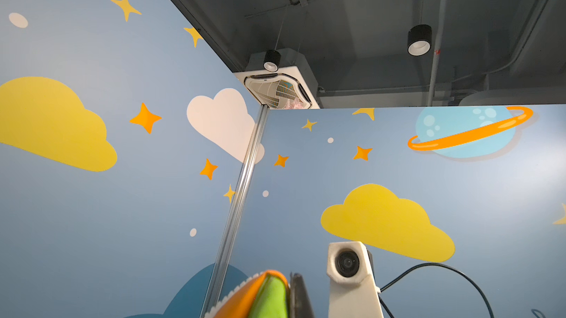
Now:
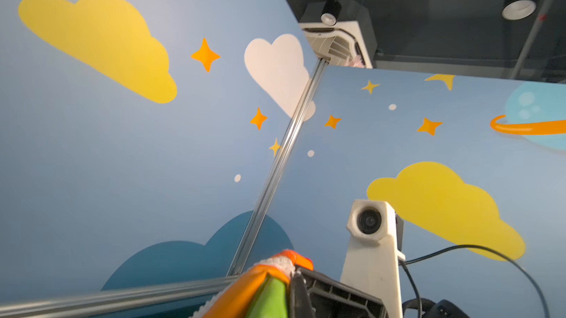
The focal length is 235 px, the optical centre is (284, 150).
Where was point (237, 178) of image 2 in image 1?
[192, 232]
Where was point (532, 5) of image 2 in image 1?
[427, 43]
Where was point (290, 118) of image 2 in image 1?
[242, 163]
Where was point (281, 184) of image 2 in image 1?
[241, 230]
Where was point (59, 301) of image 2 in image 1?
out of view
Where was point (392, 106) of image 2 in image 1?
[330, 140]
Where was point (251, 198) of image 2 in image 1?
[211, 250]
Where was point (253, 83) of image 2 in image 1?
[199, 136]
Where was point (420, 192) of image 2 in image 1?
[365, 213]
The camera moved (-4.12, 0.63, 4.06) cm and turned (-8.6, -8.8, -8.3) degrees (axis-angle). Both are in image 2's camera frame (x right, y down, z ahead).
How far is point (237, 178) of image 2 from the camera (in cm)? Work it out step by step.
Same point in image 1: (192, 232)
Lens distortion: small, but non-square pixels can throw off triangulation
Depth by eye ≈ 74.3 cm
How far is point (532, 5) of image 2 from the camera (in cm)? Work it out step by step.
Same point in image 1: (427, 43)
Lens distortion: small, but non-square pixels can throw off triangulation
Depth by eye ≈ 117.2 cm
